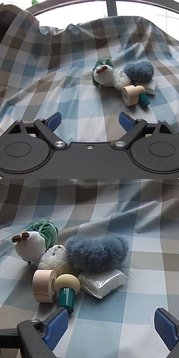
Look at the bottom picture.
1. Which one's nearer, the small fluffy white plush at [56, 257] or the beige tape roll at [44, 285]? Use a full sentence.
Between the beige tape roll at [44, 285] and the small fluffy white plush at [56, 257], the nearer to the camera turns out to be the beige tape roll.
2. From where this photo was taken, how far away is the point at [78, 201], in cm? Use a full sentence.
The distance between the lens and the point at [78, 201] is 55.3cm.
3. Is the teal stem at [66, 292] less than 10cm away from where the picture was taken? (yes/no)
no
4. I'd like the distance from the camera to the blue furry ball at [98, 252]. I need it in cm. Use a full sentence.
The blue furry ball at [98, 252] has a depth from the camera of 29.2cm.
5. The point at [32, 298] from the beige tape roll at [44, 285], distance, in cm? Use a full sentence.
Between the point at [32, 298] and the beige tape roll at [44, 285], the distance is 5.2cm.
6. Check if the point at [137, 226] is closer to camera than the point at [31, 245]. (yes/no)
no
